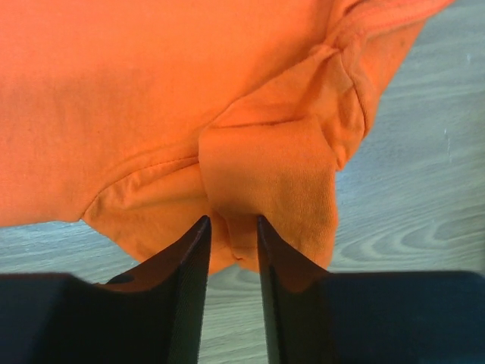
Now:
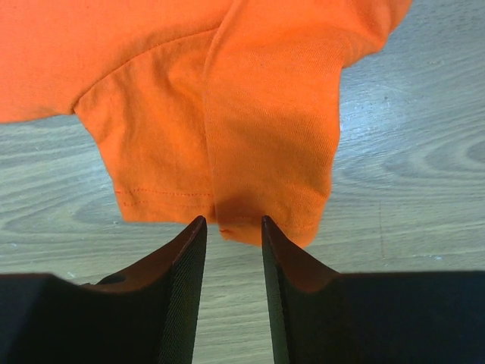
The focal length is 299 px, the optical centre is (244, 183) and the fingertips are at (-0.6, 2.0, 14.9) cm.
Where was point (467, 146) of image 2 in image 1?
[401, 236]
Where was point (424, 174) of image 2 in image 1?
[372, 258]
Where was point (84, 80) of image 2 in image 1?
[90, 189]
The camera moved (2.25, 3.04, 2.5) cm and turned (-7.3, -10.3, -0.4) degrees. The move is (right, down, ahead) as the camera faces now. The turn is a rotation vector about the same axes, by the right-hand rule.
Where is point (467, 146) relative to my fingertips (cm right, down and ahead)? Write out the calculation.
Match in image 1: (401, 236)
Lens distortion: small
With the camera's turn undone = (401, 236) rotated by (7.3, 10.3, 0.4) degrees = (474, 203)
Shift in y = 203 - 146 = 57 px
Pixels from centre = 203 - 183 = 20 px
Depth = (focal length * move down - pixels from centre * move ahead) / shift = (299 * 3.04 - 20 * 2.5) / 57 = (908.96 - 50) / 57 = 858.96 / 57 = 15.1 cm
Right of the camera: about 11.5 cm
Down from the camera: about -1.9 cm
Offset = (right, down, depth) - fingertips = (11.5, -1.9, 15.1) - (-0.6, 2.0, 14.9) = (12.1, -3.9, 0.2) cm
Between the fingers? no
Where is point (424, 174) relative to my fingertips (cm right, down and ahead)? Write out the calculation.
Match in image 1: (372, 258)
Lens distortion: small
With the camera's turn undone = (372, 258) rotated by (7.3, 10.3, 0.4) degrees = (437, 225)
Shift in y = 225 - 174 = 51 px
Pixels from centre = 225 - 183 = 42 px
Depth = (focal length * move down - pixels from centre * move ahead) / shift = (299 * 3.04 - 42 * 2.5) / 51 = (908.96 - 105) / 51 = 803.96 / 51 = 15.8 cm
Right of the camera: about 9.7 cm
Down from the camera: about -0.5 cm
Offset = (right, down, depth) - fingertips = (9.7, -0.5, 15.8) - (-0.6, 2.0, 14.9) = (10.3, -2.5, 0.9) cm
Between the fingers? no
